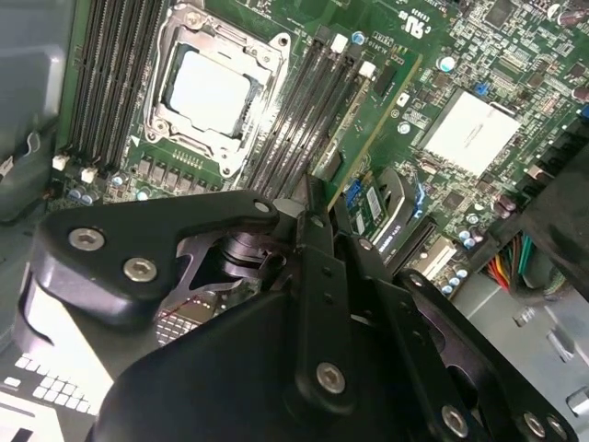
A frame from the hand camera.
The camera sees the point at (527, 352) at a depth of 22.1 centimetres.
distance from the point at (272, 307) to the point at (429, 328) is roughly 5.3 centimetres
In this photo, of the point at (429, 328) and the point at (123, 67), the one closer to the camera is the point at (429, 328).
From the lens, the point at (37, 26) is about 19.6 centimetres away.
The camera depth at the point at (276, 343) is 7.4 centimetres.
Going straight from the point at (123, 67) to the point at (276, 343) covers 22.0 centimetres.
